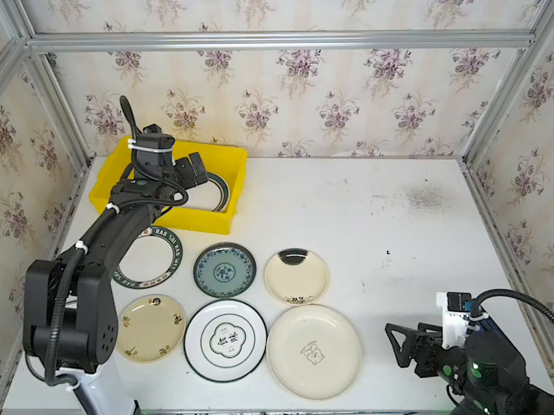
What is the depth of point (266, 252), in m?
1.010
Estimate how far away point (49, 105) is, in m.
1.064
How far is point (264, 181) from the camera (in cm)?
118.6
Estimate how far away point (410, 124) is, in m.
1.224
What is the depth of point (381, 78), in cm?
111.4
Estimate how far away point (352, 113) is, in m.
1.196
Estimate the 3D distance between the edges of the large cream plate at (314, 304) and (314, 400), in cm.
19.4
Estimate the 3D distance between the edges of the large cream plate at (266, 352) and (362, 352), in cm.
20.2
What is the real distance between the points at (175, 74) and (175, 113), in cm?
12.0
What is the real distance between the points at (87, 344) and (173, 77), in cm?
80.7
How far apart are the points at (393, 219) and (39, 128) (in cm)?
96.0
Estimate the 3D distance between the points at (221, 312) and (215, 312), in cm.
1.5
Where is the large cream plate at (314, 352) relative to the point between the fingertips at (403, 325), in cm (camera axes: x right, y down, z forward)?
-15.2, 8.8, 10.2
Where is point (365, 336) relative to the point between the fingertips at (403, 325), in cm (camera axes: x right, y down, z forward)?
-3.9, 6.2, 12.6
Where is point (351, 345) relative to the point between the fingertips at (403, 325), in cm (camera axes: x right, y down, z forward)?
-7.4, 7.5, 10.5
